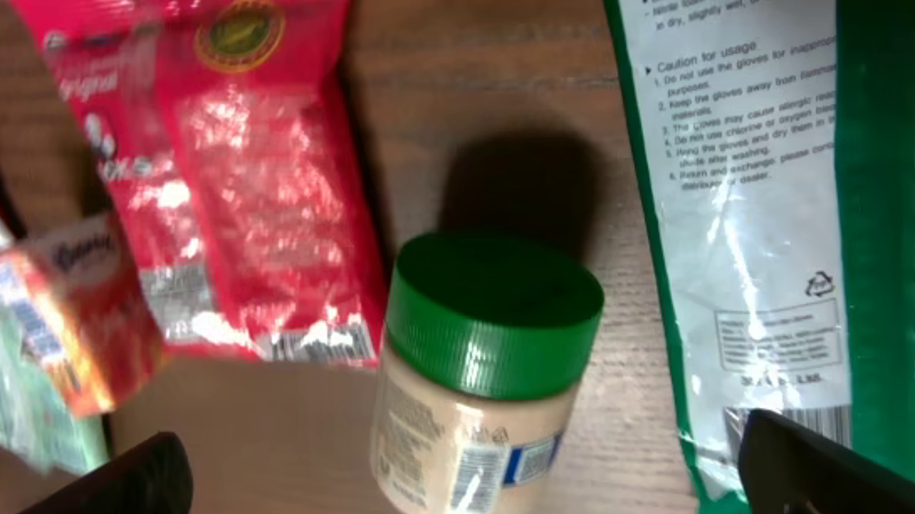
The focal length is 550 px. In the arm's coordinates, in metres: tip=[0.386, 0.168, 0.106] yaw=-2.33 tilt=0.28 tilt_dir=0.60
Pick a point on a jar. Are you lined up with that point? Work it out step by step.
Jar: at (496, 303)
Going straight down, the gripper lands at: (508, 329)
Offset right in the image: about -0.005 m
Offset up in the image: about 0.004 m
Image right, in the arm's axes = (cos(yaw), sin(yaw)) = (cos(-2.33), sin(-2.33)) = (-0.688, -0.725)
Image up, in the arm's axes = (-sin(yaw), cos(yaw)) = (0.725, -0.688)
Move = offset right * image right + offset up * image up = -0.005 * (-0.688, -0.725) + 0.004 * (0.725, -0.688) = (0.006, 0.001) m
Target = tip + move = (0.386, 0.168) + (0.006, 0.001) = (0.392, 0.169) m
Distance to move = sqrt(0.006^2 + 0.001^2) = 0.006 m
Lined up (within 0.02 m)? 0.006 < 0.02, so yes
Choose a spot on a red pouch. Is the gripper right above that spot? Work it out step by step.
Red pouch: at (193, 52)
Going straight down, the gripper lands at: (508, 329)
Offset right in the image: about -0.106 m
Offset up in the image: about 0.069 m
Image right, in the arm's axes = (cos(yaw), sin(yaw)) = (cos(-2.33), sin(-2.33)) = (-0.688, -0.725)
Image up, in the arm's axes = (-sin(yaw), cos(yaw)) = (0.725, -0.688)
Move = offset right * image right + offset up * image up = -0.106 * (-0.688, -0.725) + 0.069 * (0.725, -0.688) = (0.123, 0.029) m
Target = tip + move = (0.386, 0.168) + (0.123, 0.029) = (0.509, 0.197) m
Distance to move = sqrt(0.123^2 + 0.029^2) = 0.126 m
Lined up (within 0.02 m)? 0.126 >= 0.02, so no
